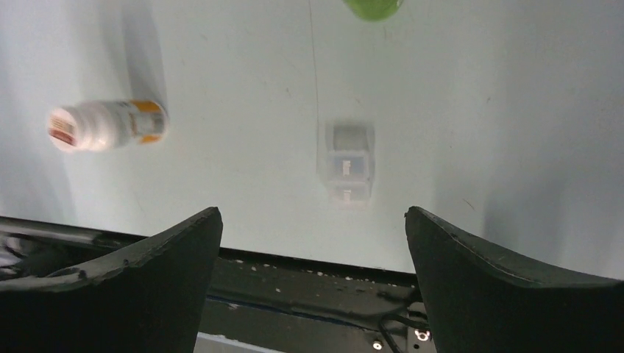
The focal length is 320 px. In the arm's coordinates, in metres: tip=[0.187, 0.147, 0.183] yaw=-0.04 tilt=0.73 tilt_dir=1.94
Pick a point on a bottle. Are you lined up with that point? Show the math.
Bottle: pixel (98, 125)
Going straight down, the gripper lands at: (373, 158)
Gap right in the image ≈ -0.238 m
Gap up in the image ≈ 0.032 m
Image right, in the arm's axes = (cos(yaw), sin(yaw)) = (cos(-0.04), sin(-0.04)) = (0.999, -0.040)
Image up, in the arm's axes = (-sin(yaw), cos(yaw)) = (0.040, 0.999)
Move = gap right · image right + gap up · image up = -0.238 · (0.999, -0.040) + 0.032 · (0.040, 0.999) = (-0.236, 0.041) m
Target = tip + move = (0.187, 0.147) + (-0.236, 0.041) = (-0.049, 0.188) m
Distance to move = √((-0.236)² + 0.041²) = 0.240 m
Lined up (within 0.02 m)? 0.240 ≥ 0.02, so no
